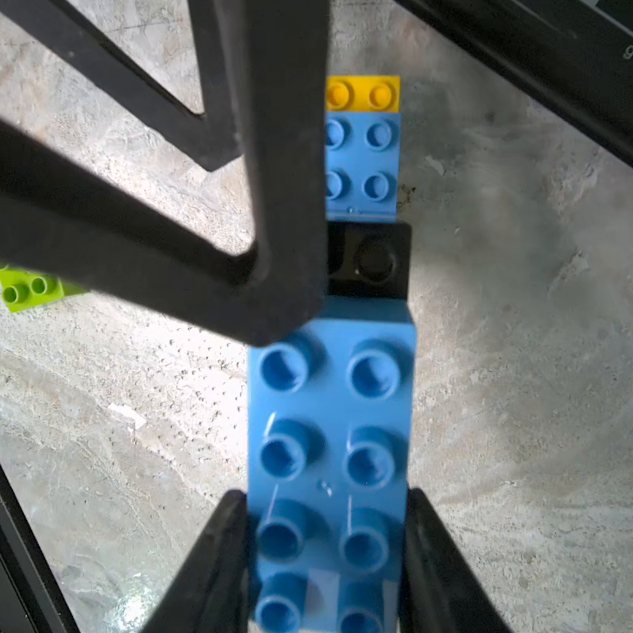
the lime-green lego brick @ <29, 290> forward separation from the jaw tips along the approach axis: 122 millimetres
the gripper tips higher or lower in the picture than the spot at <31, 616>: higher
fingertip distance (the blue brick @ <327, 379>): 34 millimetres
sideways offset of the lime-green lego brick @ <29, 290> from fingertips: 148 millimetres to the left
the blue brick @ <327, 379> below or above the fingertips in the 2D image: above
